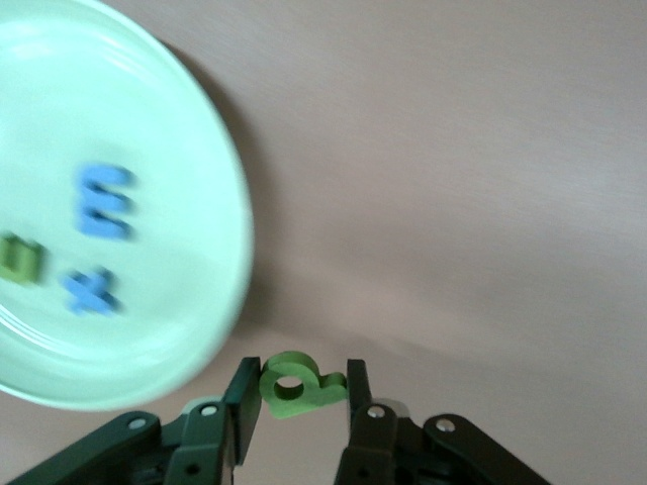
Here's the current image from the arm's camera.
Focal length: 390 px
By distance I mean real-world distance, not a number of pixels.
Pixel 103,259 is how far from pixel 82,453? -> 5.3 inches
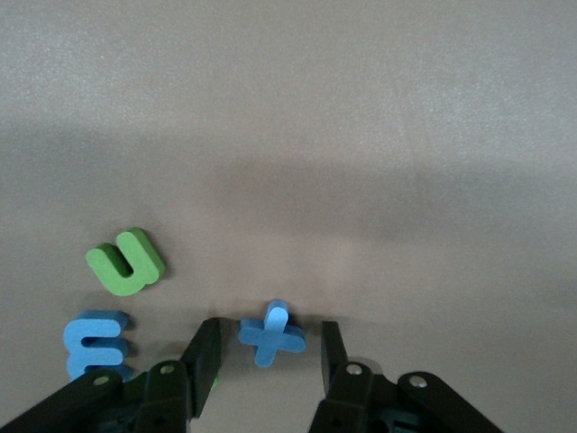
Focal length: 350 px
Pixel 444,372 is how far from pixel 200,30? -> 7.2 inches
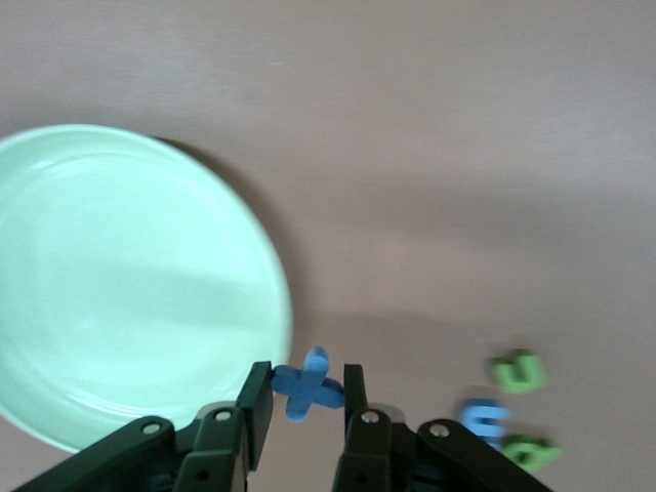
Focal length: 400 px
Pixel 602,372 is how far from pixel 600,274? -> 2.6 inches
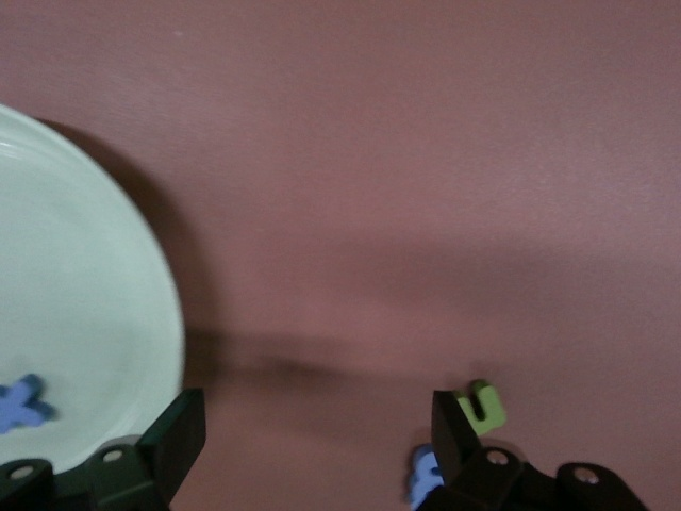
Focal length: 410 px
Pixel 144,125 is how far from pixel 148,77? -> 0.8 inches
